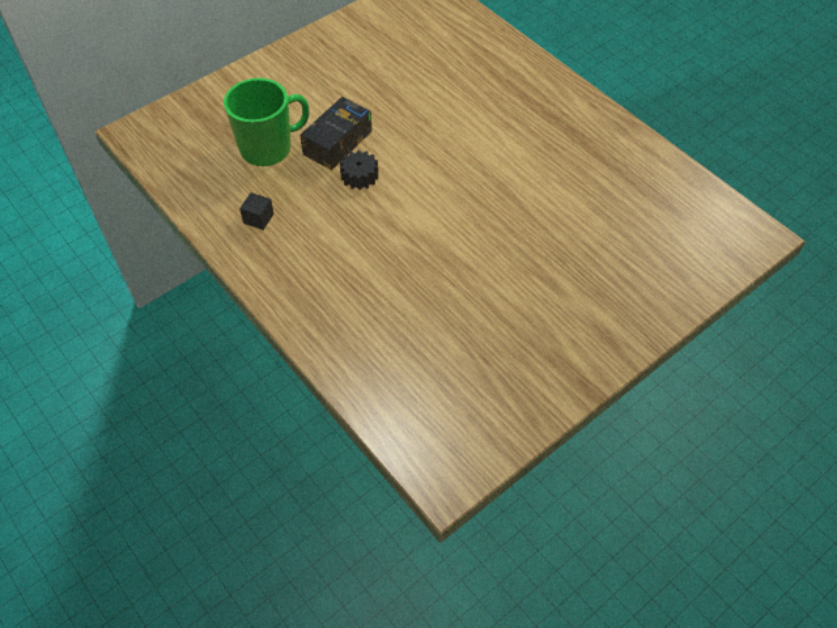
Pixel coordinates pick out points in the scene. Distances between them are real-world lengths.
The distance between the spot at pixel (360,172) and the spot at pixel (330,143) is 6 centimetres.
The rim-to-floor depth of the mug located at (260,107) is 8 centimetres.
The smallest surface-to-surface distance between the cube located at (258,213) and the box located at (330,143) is 10 centimetres.
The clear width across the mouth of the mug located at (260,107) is 7 centimetres.
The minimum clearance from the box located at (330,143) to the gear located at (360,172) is 1 centimetre.
